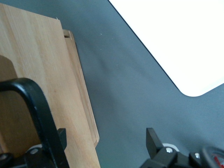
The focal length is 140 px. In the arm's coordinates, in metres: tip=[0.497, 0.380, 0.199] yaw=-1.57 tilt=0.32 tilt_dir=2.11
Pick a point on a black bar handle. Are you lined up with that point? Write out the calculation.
Black bar handle: at (38, 105)
Where the gripper would land: (132, 81)
Offset right in the image ≈ -0.026 m
Offset up in the image ≈ 0.056 m (measured in the arm's xy plane; from this camera angle, the point appears below the landing spot)
Image right, in the arm's axes = (cos(yaw), sin(yaw)) = (cos(-1.57), sin(-1.57)) = (0.001, -1.000)
Image up, in the arm's axes = (-sin(yaw), cos(yaw)) = (1.000, 0.001)
Move = offset right × image right + offset up × image up = -0.026 × (0.001, -1.000) + 0.056 × (1.000, 0.001) = (0.056, 0.026) m
Target = tip + move = (0.497, 0.380) + (0.056, 0.026) = (0.553, 0.406) m
Distance to move = √(0.056² + 0.026²) = 0.062 m
Lined up (within 0.02 m)? 0.062 ≥ 0.02, so no
